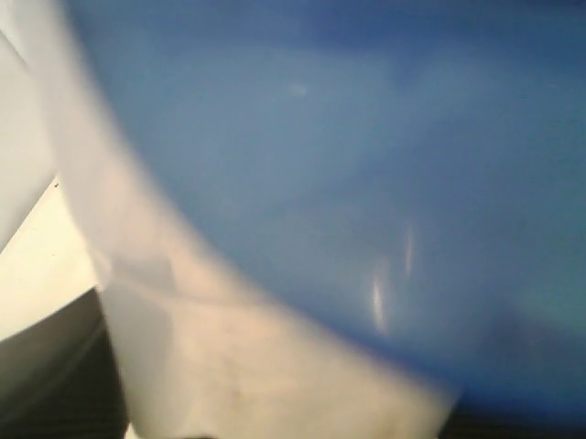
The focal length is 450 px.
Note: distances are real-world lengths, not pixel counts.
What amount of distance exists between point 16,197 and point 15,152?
0.063 meters

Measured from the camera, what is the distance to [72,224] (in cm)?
43.8

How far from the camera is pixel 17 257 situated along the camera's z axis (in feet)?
1.460

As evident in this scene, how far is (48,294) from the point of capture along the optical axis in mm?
352

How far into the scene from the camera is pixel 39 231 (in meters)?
0.468

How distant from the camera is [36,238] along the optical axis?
1.506ft

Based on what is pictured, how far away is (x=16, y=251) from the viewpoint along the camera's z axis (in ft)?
1.503

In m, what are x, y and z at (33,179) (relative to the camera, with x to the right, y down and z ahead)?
(-0.327, -0.025, 0.577)

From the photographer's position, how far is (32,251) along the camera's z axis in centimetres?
43.9

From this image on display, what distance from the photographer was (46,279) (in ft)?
1.234

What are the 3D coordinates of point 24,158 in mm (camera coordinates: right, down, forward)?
(-338, -52, 578)

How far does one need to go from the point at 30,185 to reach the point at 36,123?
100 mm

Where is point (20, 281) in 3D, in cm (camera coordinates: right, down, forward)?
(-23.6, 7.2, 39.8)

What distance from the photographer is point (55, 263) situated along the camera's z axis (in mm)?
390
